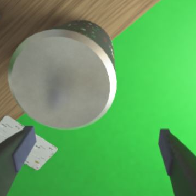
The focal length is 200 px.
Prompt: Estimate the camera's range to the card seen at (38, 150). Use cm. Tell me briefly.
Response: Along the camera's viewing axis, the card seen at (38, 150) is 29.9 cm out.

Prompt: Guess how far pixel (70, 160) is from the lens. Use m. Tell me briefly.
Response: In camera coordinates, pixel (70, 160) has a depth of 0.305 m.

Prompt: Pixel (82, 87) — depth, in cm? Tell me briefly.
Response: Pixel (82, 87) is at a depth of 13.4 cm.

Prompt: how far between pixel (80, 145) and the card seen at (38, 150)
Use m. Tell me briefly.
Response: The real-world distance between pixel (80, 145) and the card seen at (38, 150) is approximately 0.061 m.

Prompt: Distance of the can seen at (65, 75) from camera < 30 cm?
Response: yes

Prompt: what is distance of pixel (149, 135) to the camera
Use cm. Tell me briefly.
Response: Pixel (149, 135) sits 28.0 cm from the camera.

